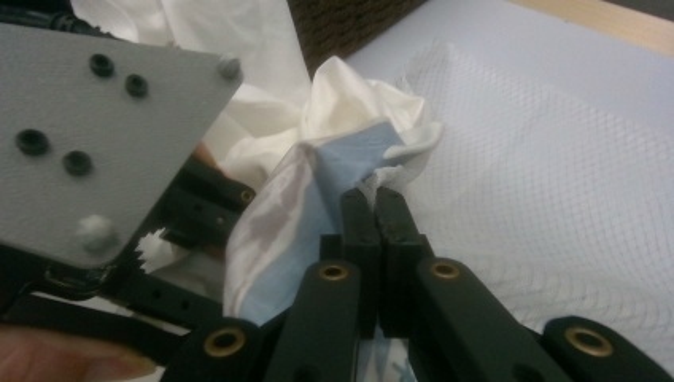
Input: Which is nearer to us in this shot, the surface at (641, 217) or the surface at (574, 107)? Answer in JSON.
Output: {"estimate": "surface at (641, 217)"}
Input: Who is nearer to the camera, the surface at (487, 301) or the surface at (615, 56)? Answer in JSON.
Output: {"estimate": "surface at (487, 301)"}
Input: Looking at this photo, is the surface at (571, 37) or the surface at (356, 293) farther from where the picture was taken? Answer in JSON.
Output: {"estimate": "surface at (571, 37)"}
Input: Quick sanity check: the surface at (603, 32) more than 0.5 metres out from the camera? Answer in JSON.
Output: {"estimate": false}
